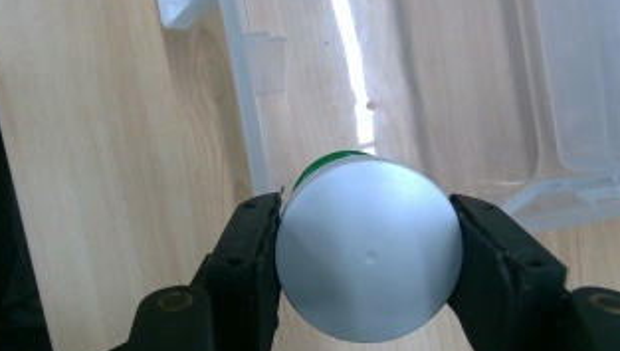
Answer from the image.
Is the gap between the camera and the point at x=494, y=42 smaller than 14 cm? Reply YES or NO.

NO

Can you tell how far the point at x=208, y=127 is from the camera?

approx. 27.6 cm

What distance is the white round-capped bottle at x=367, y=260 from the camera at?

approx. 8.8 cm

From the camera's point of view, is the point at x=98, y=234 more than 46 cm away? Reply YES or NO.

NO

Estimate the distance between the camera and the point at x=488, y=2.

approx. 28.7 cm

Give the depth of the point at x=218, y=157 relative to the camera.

approx. 27.6 cm

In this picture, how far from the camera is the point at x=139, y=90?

approx. 27.5 cm

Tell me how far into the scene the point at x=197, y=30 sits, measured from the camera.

approx. 27.8 cm

